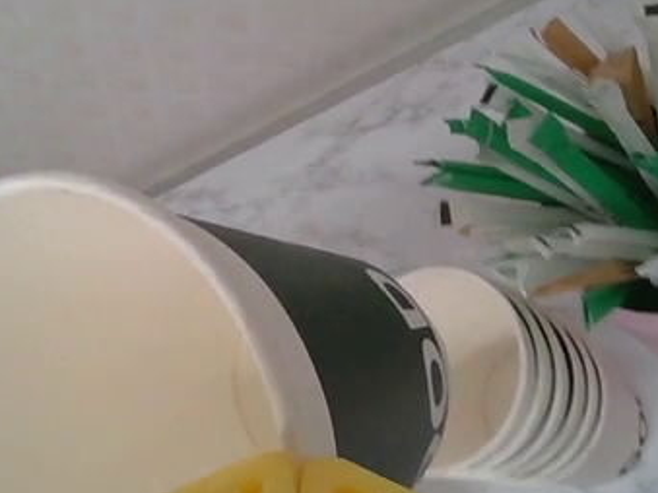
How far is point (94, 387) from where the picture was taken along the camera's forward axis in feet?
0.520

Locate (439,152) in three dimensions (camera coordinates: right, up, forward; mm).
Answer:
(88, 75, 613)

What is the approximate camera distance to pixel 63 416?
6.08 inches

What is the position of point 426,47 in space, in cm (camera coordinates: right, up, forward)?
(8.4, 17.3, 66.0)

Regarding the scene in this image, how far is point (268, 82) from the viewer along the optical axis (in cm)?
71.8

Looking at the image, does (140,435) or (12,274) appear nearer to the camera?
(12,274)

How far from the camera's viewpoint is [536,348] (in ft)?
1.050

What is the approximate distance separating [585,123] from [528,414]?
121 millimetres

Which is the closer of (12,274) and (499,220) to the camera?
(12,274)

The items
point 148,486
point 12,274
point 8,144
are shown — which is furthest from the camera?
point 8,144

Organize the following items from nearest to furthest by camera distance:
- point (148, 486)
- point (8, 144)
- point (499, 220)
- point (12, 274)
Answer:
point (12, 274) → point (148, 486) → point (499, 220) → point (8, 144)

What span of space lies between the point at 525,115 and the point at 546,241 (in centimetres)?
5.3

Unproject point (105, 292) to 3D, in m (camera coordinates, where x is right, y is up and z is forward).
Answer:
(-0.044, -0.009, 0.150)

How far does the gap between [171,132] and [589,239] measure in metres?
0.566

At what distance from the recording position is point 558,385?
0.329 m

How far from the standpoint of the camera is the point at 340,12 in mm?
639

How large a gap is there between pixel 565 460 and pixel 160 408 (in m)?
0.248

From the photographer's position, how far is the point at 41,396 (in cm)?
15.1

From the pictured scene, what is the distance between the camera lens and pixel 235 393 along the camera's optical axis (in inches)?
7.14

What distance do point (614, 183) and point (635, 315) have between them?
0.180 feet

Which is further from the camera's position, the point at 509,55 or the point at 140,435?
the point at 509,55

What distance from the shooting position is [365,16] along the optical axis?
2.122ft

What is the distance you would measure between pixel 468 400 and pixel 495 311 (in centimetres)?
4.0
